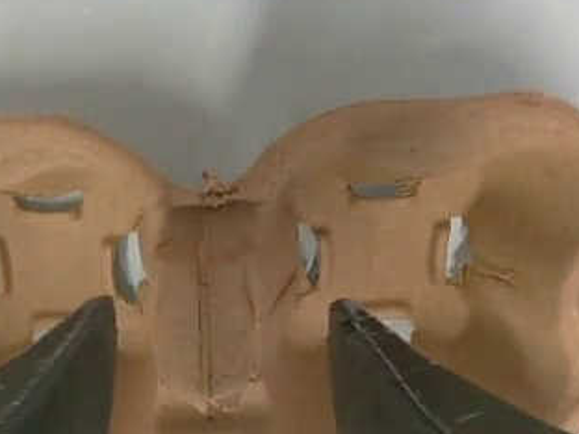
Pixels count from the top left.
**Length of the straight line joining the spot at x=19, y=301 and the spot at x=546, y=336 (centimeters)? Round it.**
15cm.

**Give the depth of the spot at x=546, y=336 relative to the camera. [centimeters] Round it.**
20cm.

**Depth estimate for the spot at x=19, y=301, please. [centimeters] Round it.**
22cm.

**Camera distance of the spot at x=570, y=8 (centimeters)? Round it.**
21cm.

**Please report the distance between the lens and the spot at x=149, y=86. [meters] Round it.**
0.21m.

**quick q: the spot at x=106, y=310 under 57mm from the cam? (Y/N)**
N.

